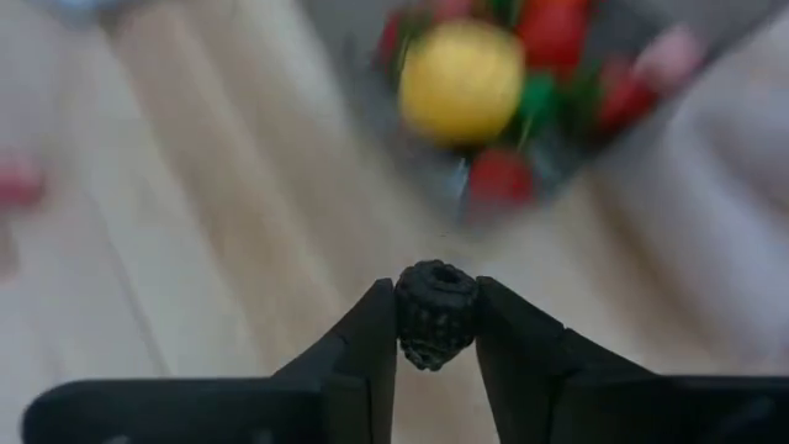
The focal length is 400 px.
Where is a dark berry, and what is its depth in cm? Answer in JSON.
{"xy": [434, 313], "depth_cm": 9.4}
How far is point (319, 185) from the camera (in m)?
0.213
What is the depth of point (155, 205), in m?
0.212
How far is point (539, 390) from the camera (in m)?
0.066
